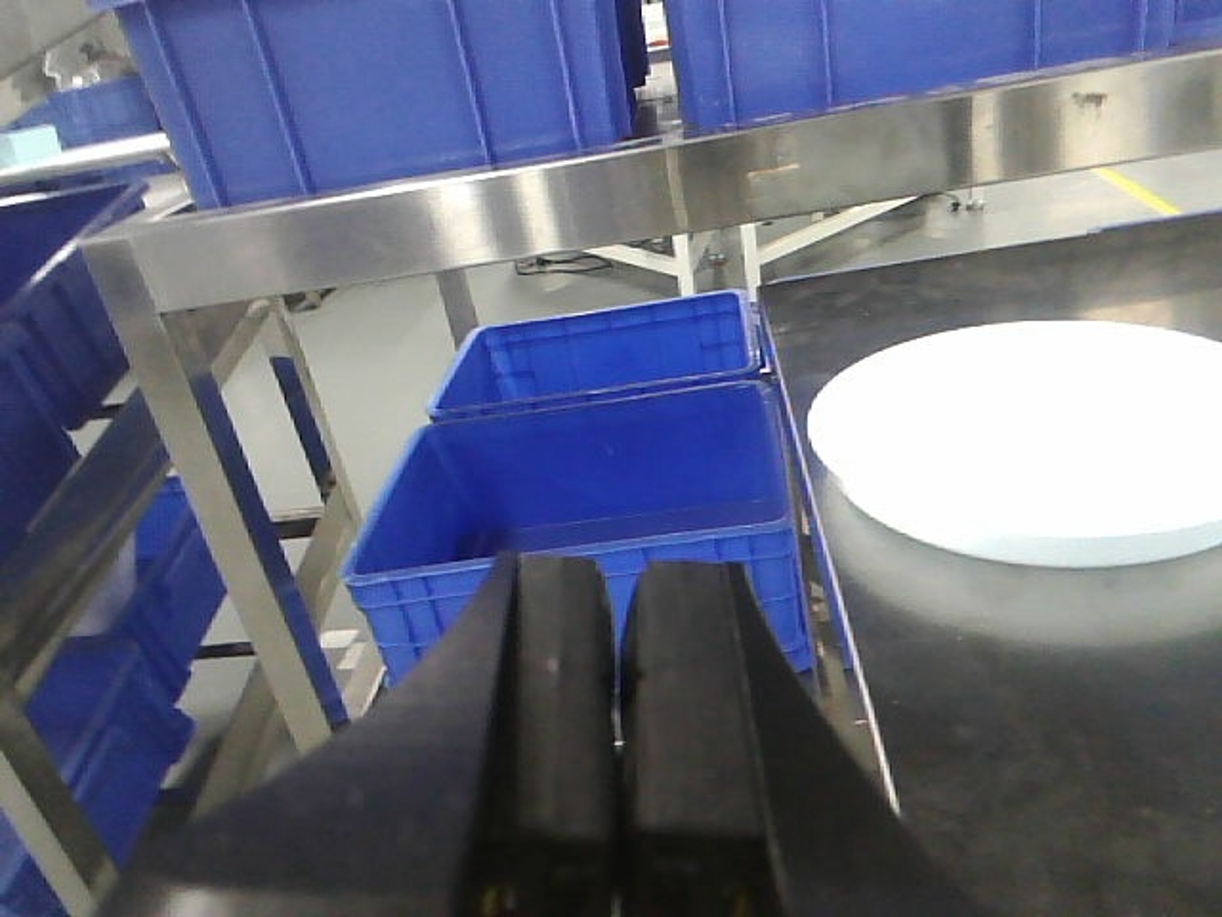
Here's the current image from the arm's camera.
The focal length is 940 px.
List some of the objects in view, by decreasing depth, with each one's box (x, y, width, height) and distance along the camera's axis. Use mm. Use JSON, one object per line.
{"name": "blue plastic crate", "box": [428, 290, 332, 130], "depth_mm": 1436}
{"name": "blue plastic crate", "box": [111, 478, 114, 223], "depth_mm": 1377}
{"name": "blue plastic crate", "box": [344, 382, 467, 300], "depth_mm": 1155}
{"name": "blue plastic crate", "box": [0, 638, 193, 279], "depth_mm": 1134}
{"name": "blue plastic crate", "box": [0, 185, 141, 243], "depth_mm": 1122}
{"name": "blue plastic crate", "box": [92, 0, 540, 206], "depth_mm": 642}
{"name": "blue plastic crate", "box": [666, 0, 510, 130], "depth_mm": 623}
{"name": "white plate", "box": [808, 321, 414, 246], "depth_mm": 397}

